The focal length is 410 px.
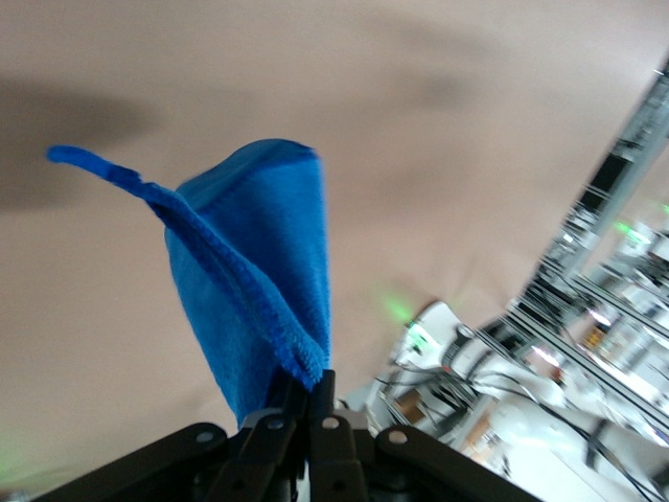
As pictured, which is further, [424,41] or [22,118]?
[424,41]

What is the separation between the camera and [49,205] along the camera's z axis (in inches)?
15.87

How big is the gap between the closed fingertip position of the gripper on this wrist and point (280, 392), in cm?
3.5

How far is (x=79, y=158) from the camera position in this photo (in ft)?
0.616

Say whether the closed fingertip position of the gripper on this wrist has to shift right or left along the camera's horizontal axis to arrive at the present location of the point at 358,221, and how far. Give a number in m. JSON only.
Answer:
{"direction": "right", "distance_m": 0.046}

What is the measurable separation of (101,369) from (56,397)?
6.1cm

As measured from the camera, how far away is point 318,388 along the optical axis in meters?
0.143

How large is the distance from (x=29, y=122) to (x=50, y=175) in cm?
5.1

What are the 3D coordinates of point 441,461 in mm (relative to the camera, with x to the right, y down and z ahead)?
(26, 51, 100)

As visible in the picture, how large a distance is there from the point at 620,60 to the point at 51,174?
1.262m

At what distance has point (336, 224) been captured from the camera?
2.269 feet

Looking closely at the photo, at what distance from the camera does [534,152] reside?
101.6 centimetres

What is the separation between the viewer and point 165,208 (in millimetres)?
194

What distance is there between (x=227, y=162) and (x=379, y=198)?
47.0cm

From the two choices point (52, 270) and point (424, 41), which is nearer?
point (52, 270)

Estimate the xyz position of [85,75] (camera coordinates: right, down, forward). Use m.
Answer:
(-0.229, -0.163, 0.363)

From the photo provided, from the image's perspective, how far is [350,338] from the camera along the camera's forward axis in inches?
37.42

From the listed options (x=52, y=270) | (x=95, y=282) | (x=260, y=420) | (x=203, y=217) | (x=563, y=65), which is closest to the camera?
(x=260, y=420)

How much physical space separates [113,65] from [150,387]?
470 millimetres

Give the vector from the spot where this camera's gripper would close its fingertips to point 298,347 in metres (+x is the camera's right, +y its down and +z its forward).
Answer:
(-0.008, -0.019, 0.025)

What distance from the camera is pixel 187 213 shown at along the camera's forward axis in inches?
7.39

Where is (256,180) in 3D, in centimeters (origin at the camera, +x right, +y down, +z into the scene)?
(-4.7, -4.4, 23.5)

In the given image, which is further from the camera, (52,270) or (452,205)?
(452,205)

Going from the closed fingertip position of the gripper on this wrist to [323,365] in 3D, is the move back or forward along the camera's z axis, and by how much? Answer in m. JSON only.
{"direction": "forward", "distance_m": 0.031}

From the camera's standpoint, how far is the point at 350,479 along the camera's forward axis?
89 mm

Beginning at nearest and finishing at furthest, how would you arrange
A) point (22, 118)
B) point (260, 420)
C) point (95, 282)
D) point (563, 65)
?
point (260, 420), point (22, 118), point (95, 282), point (563, 65)

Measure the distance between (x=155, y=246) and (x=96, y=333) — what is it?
0.140m
